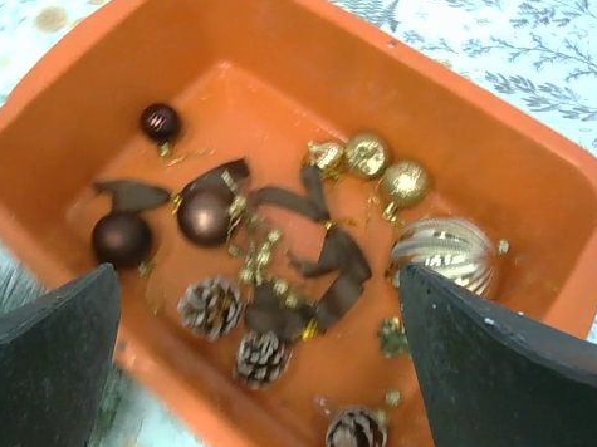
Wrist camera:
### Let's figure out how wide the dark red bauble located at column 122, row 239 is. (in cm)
4.5 centimeters

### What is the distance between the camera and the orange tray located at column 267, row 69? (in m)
0.448 meters

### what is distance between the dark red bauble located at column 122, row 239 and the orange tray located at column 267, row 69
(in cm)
20.2 centimeters

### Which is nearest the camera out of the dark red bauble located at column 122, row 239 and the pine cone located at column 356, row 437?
the pine cone

